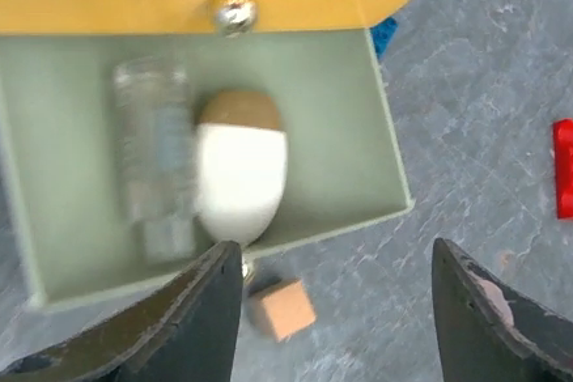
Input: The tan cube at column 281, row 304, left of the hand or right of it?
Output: My answer: left.
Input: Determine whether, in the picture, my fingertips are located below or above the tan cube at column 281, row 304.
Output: In the picture, the fingertips are above the tan cube at column 281, row 304.
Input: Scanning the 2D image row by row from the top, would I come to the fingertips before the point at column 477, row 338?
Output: Yes.
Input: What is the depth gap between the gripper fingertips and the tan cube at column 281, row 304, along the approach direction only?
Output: 9.1 cm or so.
